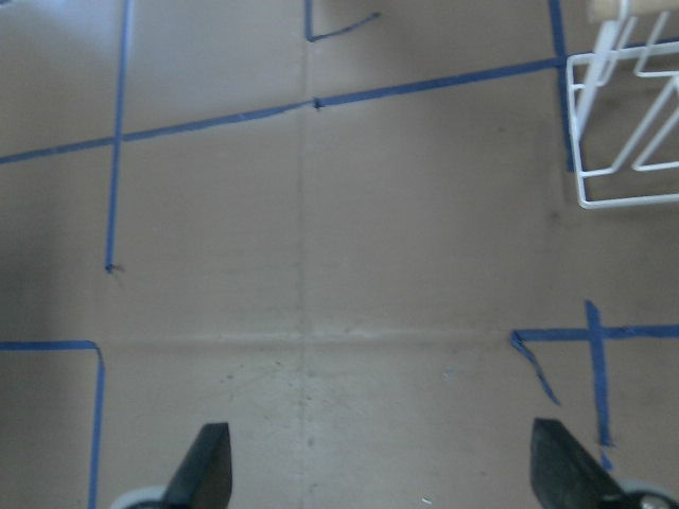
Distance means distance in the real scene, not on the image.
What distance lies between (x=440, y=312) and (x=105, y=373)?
42.0cm

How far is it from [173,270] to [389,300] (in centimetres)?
28.6

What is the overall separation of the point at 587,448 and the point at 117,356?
52.5 cm

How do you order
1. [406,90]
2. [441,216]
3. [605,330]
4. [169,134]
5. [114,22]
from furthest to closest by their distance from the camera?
1. [114,22]
2. [169,134]
3. [406,90]
4. [441,216]
5. [605,330]

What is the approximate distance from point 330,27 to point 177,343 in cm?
40.2

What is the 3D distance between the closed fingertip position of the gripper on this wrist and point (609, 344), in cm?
30.6

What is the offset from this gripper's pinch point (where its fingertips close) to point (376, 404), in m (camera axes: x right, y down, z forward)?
(0.020, 0.081, 0.295)

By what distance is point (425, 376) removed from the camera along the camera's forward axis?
443mm

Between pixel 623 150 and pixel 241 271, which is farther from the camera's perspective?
pixel 241 271

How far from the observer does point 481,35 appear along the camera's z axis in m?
0.505

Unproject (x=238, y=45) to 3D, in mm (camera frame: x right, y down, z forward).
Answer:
(-124, -251, 591)

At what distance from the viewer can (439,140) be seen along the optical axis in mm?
501

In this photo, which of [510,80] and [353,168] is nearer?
[510,80]

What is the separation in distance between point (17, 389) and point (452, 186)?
0.593m

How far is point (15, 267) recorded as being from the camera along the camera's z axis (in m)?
0.685

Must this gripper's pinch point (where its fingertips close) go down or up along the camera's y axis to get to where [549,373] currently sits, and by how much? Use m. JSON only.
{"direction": "down", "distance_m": 0.040}

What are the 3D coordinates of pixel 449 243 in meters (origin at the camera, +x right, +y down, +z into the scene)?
(0.102, -0.011, 0.467)

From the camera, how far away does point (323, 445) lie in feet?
1.526

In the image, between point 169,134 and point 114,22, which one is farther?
point 114,22

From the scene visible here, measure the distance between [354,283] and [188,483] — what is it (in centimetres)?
38.8

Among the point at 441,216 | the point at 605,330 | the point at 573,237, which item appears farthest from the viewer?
the point at 441,216

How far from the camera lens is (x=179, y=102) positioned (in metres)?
0.606

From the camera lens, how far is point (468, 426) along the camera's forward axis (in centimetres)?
41.8

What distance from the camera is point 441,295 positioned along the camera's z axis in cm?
45.7

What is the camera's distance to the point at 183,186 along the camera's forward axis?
629mm

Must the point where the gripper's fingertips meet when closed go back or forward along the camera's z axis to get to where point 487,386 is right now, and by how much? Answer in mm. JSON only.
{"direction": "forward", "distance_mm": 260}

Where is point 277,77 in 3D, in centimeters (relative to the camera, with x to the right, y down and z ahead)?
(-7.4, -20.3, 56.6)
